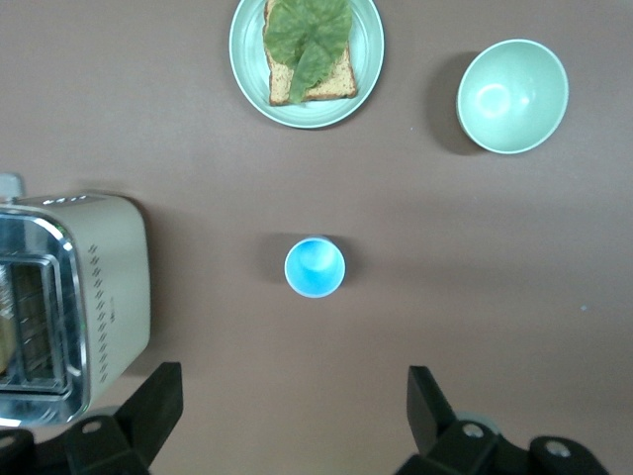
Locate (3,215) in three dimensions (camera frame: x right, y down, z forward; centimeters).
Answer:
(-31.8, -2.7, 38.2)

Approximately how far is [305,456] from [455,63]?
0.649 m

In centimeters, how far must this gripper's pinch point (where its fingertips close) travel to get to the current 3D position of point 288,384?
48.1

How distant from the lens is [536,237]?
0.560 metres

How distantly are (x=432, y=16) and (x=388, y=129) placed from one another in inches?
6.08

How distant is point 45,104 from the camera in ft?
1.742

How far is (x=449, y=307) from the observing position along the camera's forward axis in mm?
584

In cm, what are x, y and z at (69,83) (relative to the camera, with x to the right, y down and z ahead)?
(-34.6, -21.9, 52.5)

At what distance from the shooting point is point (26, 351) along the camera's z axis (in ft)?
1.419

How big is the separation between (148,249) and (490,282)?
0.515m

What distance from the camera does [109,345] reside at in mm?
461

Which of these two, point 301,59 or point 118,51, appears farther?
point 118,51

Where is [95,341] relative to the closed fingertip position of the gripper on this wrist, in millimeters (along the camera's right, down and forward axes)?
(-244, 51, 268)

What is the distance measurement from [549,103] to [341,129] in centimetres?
26.8

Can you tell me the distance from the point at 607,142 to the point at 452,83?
236mm

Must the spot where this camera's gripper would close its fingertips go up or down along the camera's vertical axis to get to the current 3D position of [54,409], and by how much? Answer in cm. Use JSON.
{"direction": "down", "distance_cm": 12.9}

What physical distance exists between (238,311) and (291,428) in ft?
0.722

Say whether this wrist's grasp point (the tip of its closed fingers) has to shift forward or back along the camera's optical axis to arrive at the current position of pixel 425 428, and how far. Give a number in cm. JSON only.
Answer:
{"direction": "back", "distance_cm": 4.0}

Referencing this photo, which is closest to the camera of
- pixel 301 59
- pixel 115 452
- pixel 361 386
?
pixel 115 452

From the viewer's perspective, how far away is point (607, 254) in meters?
0.563

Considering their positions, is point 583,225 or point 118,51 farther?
point 583,225

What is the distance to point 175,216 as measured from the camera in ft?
1.842

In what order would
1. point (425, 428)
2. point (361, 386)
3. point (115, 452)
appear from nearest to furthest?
1. point (115, 452)
2. point (425, 428)
3. point (361, 386)

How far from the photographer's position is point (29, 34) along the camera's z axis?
1.684ft

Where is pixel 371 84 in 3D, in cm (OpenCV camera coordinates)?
(6.8, -20.5, 50.0)

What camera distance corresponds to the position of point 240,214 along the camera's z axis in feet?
1.838
